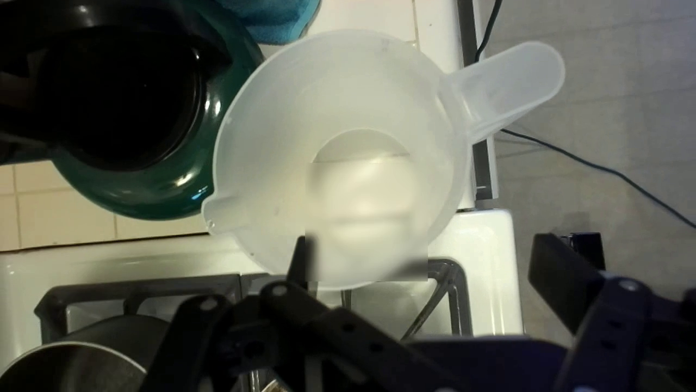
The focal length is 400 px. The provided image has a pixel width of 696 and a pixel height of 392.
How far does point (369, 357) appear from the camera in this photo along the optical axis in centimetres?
8.2

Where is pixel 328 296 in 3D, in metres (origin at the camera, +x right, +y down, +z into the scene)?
(-0.023, 0.100, 0.410)

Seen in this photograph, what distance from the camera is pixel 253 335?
0.367 ft

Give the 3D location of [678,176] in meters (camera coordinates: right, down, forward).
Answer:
(1.014, -0.071, 1.236)

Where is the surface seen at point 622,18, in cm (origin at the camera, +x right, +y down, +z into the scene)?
(86.0, -57.3, 126.5)

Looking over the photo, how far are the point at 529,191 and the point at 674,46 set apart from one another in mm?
632

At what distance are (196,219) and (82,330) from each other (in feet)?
0.448

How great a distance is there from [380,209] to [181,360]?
1.021ft

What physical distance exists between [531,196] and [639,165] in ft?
1.111

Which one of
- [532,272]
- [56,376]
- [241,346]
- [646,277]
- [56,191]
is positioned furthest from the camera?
[646,277]

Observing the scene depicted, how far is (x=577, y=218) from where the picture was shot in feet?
4.144

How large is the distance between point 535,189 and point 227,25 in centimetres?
117.2

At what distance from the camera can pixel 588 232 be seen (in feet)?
4.127

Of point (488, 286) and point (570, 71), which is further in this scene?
point (570, 71)

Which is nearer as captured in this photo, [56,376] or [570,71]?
[56,376]

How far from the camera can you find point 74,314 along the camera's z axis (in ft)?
1.434

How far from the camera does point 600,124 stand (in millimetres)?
1263

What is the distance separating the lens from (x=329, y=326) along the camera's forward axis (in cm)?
9.1

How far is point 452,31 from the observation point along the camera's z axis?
394mm

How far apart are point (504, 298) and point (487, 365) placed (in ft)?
1.052

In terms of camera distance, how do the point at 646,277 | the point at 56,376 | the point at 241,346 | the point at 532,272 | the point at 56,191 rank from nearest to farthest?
the point at 241,346 → the point at 532,272 → the point at 56,376 → the point at 56,191 → the point at 646,277

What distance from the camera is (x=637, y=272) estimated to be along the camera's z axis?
4.072 feet
